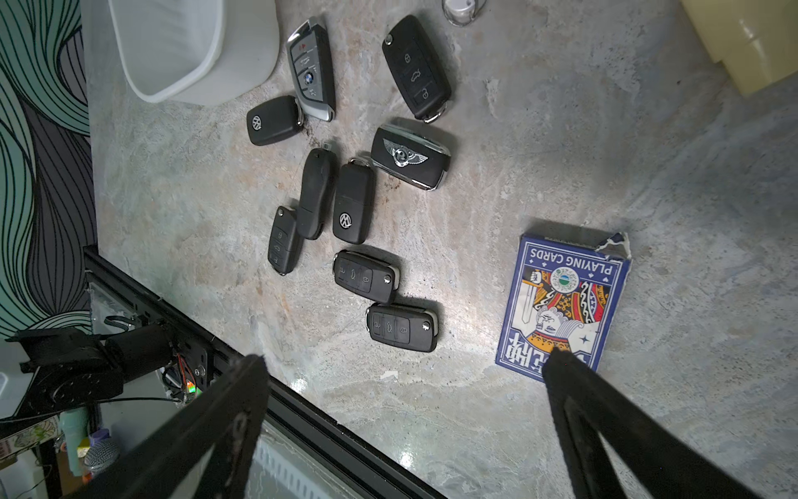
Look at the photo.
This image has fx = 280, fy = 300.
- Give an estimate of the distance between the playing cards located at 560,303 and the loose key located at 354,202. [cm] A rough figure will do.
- ~17 centimetres.
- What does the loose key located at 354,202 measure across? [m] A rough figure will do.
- ~0.04 metres.
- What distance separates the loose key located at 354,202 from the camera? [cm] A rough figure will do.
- ~24 centimetres.
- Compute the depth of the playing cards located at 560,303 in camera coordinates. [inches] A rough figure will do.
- ~7 inches.
